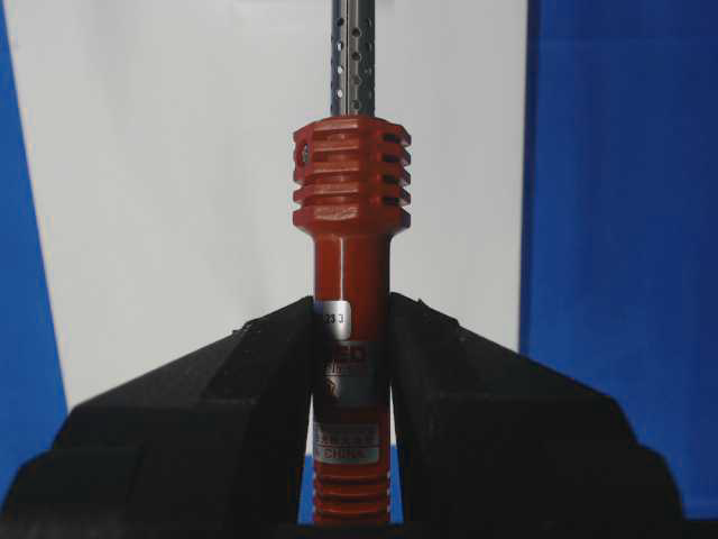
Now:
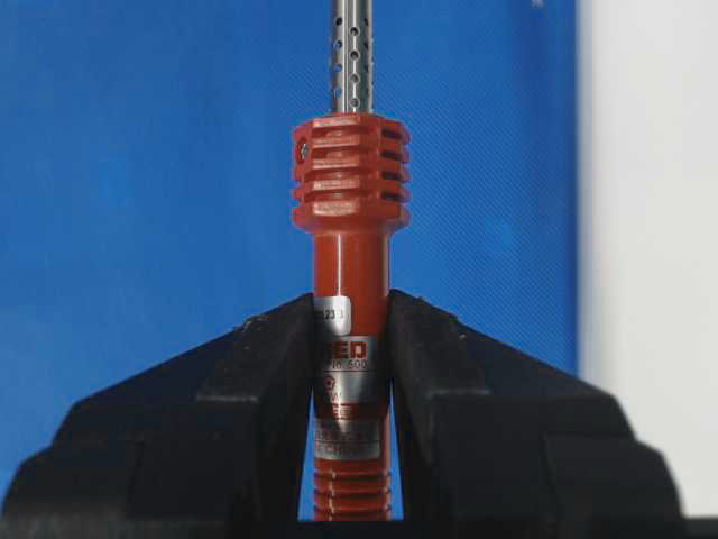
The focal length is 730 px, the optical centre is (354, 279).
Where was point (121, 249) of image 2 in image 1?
out of view
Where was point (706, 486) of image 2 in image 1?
[126, 96]
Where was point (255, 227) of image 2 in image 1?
out of view
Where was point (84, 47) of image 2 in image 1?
out of view
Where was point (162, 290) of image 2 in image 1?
out of view
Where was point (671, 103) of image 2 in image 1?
out of view
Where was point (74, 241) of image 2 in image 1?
out of view
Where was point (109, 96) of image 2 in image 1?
out of view
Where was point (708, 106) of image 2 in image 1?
out of view
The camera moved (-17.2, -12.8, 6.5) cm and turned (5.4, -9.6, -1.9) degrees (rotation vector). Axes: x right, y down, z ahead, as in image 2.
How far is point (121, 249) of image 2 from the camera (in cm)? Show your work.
In image 1: out of view, so can't triangulate
Depth by eye ≈ 26.2 cm
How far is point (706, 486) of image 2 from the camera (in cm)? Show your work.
In image 1: (126, 96)
Lens distortion: small
Corrected for the turn = (126, 96) rotated by (-5.4, 9.6, 1.9) degrees = (262, 168)
Disparity in x = 262 − 706 = -444 px
Pixels from centre = 262 − 354 = -92 px
Depth = (focal length × move right − pixels from centre × move ahead) ÷ disparity = (730 × (-17.2) − (-92) × 6.5) ÷ (-444) = (-12556 − (-598)) ÷ (-444) = -11958 ÷ (-444) = 26.9 cm
